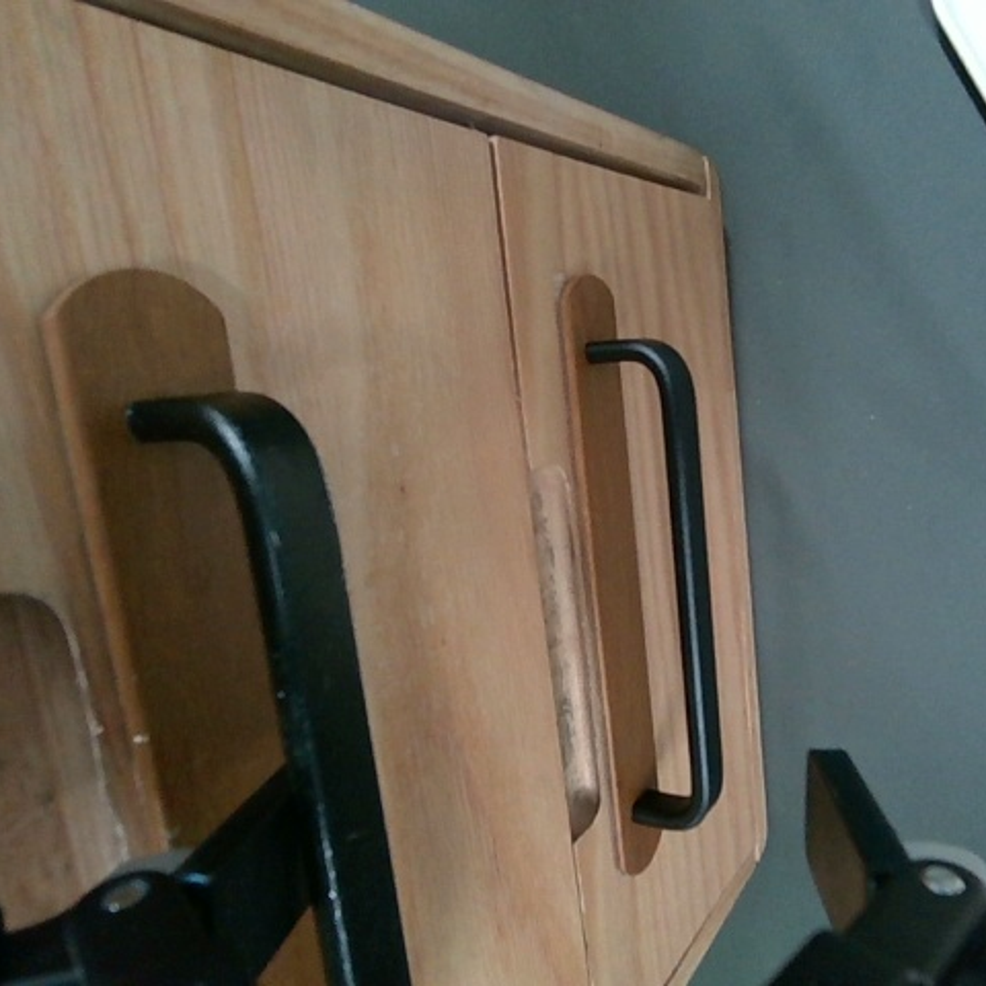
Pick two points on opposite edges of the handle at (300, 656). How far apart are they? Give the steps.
Real size: about 9.6 cm
Edges: (207, 397), (404, 943)
Size in pixels = sqrt((404 - 207)^2 + (943 - 397)^2) = 580 px
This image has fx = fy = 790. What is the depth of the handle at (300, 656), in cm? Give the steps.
Distance = focal length * real size / size in pixels = 790 * 9.6 / 580 = 13.1 cm
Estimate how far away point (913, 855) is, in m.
0.105
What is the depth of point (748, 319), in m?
0.367
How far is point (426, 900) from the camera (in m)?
0.193
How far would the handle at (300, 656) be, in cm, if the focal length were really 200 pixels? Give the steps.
Distance = focal length * real size / size in pixels = 200 * 9.6 / 580 = 3.3 cm
